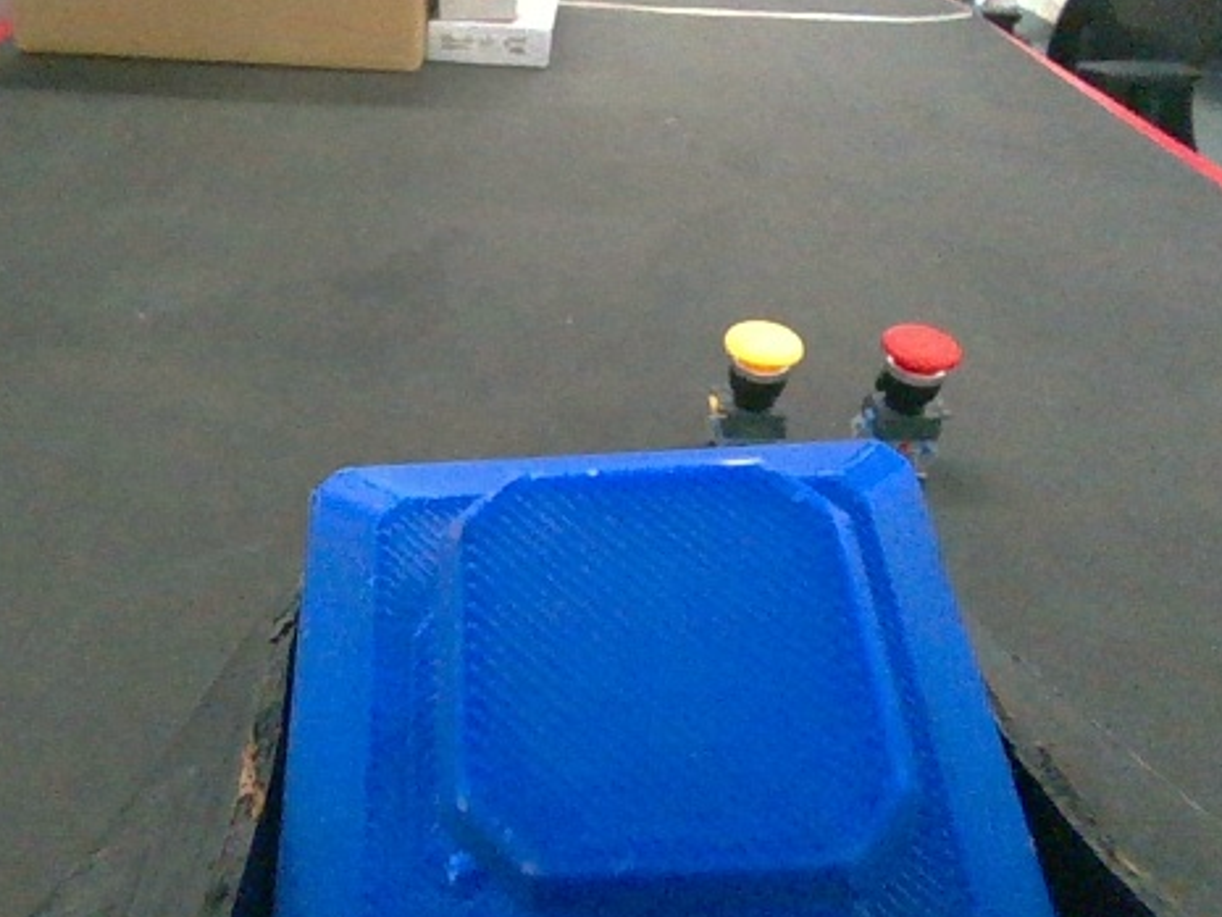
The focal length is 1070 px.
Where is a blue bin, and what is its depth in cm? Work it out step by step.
Pixel: (647, 715)
Edge pixels: (290, 694), (986, 694)
Apparent size = 986 - 290 = 696 px
Real size ~ 4.7 cm
Depth = focal length * real size / apparent size = 1070 * 4.7 / 696 = 7.2 cm
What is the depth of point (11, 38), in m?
1.231
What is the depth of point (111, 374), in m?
0.635
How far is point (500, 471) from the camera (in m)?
0.077
